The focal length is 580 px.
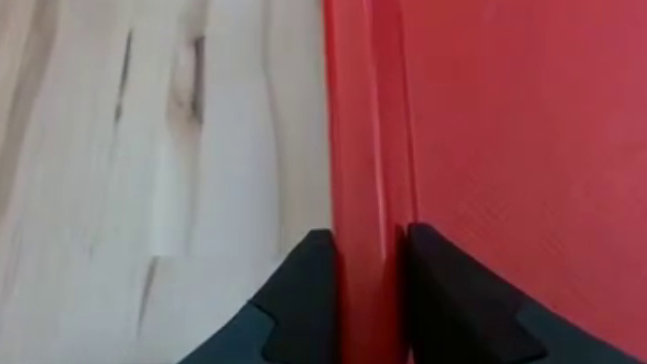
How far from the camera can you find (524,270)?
13.2 cm

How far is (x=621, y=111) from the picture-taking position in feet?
0.466

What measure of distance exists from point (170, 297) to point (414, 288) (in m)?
0.073

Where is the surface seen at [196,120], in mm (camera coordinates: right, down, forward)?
(-34, -17, 154)

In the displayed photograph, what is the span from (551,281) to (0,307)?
0.132 m

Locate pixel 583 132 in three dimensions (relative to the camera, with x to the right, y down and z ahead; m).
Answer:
(0.064, -0.012, 0.141)

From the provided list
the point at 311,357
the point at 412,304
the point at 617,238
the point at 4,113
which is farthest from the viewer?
the point at 4,113

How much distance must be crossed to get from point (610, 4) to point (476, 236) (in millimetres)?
73

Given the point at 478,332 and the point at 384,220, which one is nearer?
the point at 478,332

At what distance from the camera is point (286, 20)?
0.529 ft

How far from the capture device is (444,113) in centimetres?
14.4

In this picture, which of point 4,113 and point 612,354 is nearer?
point 612,354

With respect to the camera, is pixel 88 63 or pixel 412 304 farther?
pixel 88 63

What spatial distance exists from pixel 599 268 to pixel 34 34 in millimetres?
161

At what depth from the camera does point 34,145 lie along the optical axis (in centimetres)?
15.4

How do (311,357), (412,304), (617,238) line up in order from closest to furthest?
(311,357) → (412,304) → (617,238)

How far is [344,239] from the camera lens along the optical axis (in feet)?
0.313

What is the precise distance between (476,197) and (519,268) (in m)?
0.019

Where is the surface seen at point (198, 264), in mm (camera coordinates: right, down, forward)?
(-31, 20, 143)

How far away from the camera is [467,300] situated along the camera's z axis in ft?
0.249

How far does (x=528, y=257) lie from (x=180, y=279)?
0.271 feet

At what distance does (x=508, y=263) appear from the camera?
0.133 meters

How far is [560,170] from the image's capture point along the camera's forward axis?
5.46 inches
